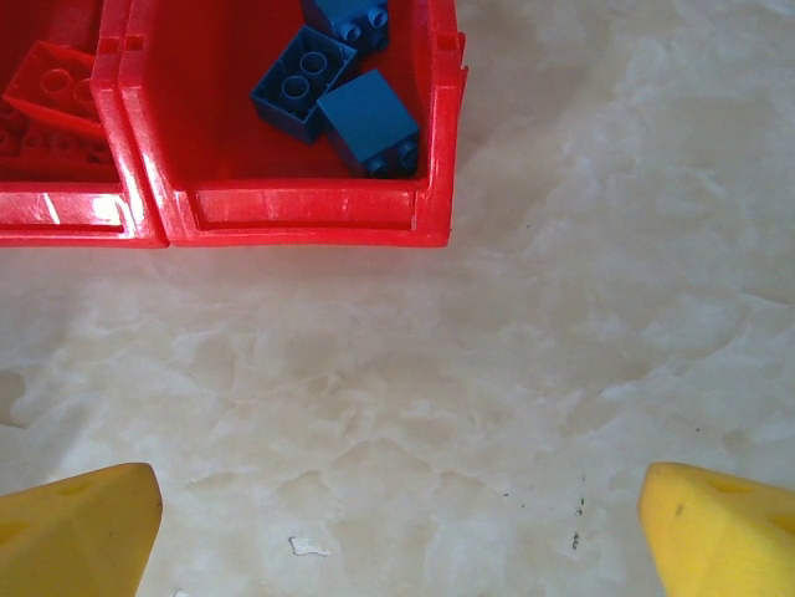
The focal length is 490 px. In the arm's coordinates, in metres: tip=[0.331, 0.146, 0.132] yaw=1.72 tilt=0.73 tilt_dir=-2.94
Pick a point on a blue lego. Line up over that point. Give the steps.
Blue lego: pixel (316, 62)
Where the gripper would land: (410, 464)
Gap right in the picture ≈ -0.044 m
Gap up in the picture ≈ 0.190 m
Picture right, in the arm's axes = (cos(yaw), sin(yaw)) = (cos(1.72), sin(1.72)) = (-0.149, 0.989)
Picture up, in the arm's axes = (-sin(yaw), cos(yaw)) = (-0.989, -0.149)
Move = gap right × picture right + gap up × picture up = -0.044 × (-0.149, 0.989) + 0.190 × (-0.989, -0.149) = (-0.181, -0.072) m
Target = tip + move = (0.331, 0.146) + (-0.181, -0.072) = (0.150, 0.074) m
Length of the move = √((-0.181)² + (-0.072)²) = 0.195 m
Lined up before the move (within 0.02 m)? 0.195 ≥ 0.02, so no
